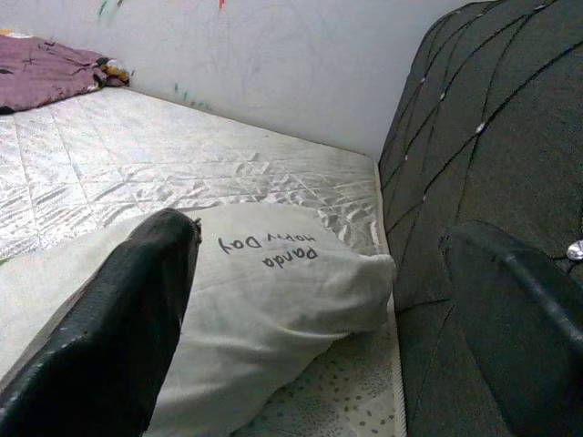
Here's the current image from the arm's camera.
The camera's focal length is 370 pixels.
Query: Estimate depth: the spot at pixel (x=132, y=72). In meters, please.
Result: Maybe 1.481 m.
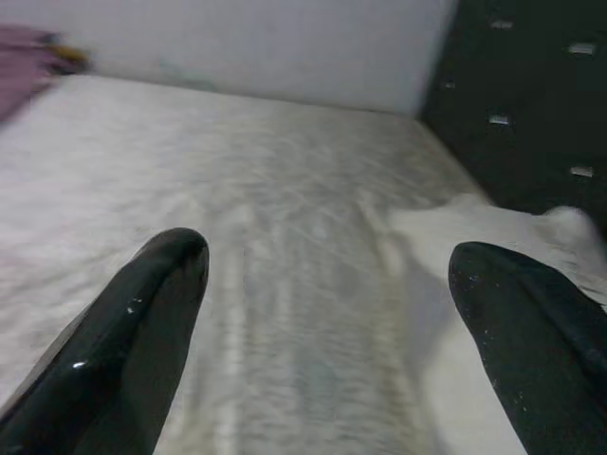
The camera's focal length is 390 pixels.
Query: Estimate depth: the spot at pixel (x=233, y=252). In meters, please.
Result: Maybe 0.635 m.
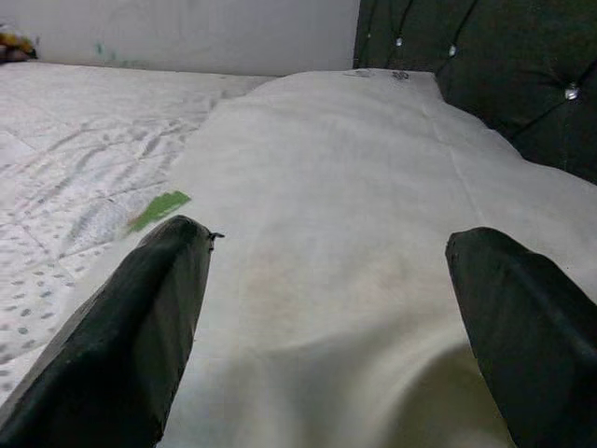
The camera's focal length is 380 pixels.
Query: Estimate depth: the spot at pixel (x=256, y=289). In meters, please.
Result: Maybe 0.159 m.
